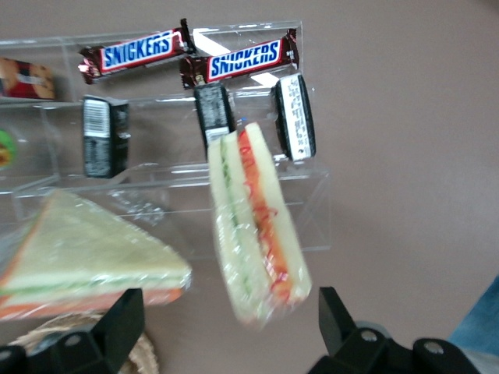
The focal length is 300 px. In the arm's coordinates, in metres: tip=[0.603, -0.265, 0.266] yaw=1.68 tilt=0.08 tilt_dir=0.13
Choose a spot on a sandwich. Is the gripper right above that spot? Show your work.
Sandwich: at (253, 226)
Where the gripper would land: (238, 254)
Gap right in the image ≈ 0.011 m
Gap up in the image ≈ 0.015 m
Image right, in the arm's axes = (cos(yaw), sin(yaw)) = (cos(1.68), sin(1.68)) = (-0.109, 0.994)
Image up, in the arm's axes = (-sin(yaw), cos(yaw)) = (-0.994, -0.109)
Move = gap right · image right + gap up · image up = 0.011 · (-0.109, 0.994) + 0.015 · (-0.994, -0.109) = (-0.016, 0.009) m
Goal = tip + move = (0.603, -0.265) + (-0.016, 0.009) = (0.587, -0.256) m
Length of the move = √((-0.016)² + 0.009²) = 0.018 m
Lined up (within 0.02 m)? 0.018 < 0.02, so yes
